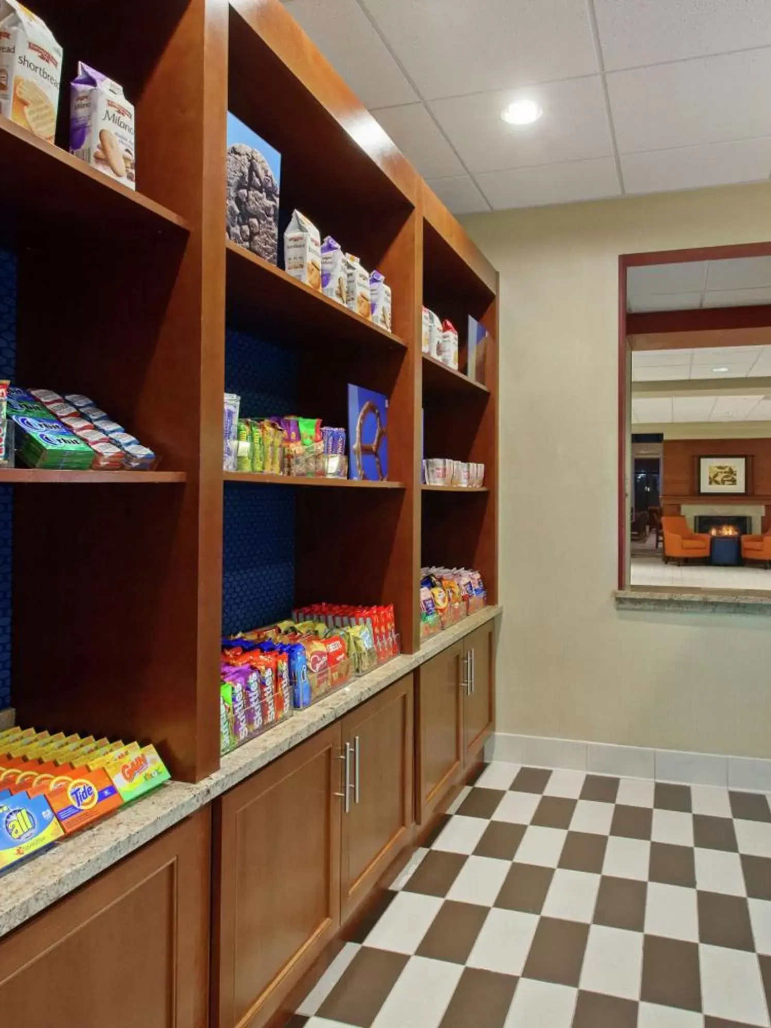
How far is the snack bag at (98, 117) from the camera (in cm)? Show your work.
Edges: (79, 62), (134, 188)
True size ≈ 27.2 cm
Size in the image = √((134 − 79)² + (188 − 62)²) = 137 px
Focal length ≈ 680 px
Depth = focal length × true size ÷ size in the image = 680 × 27.2 ÷ 137 = 135.0 cm
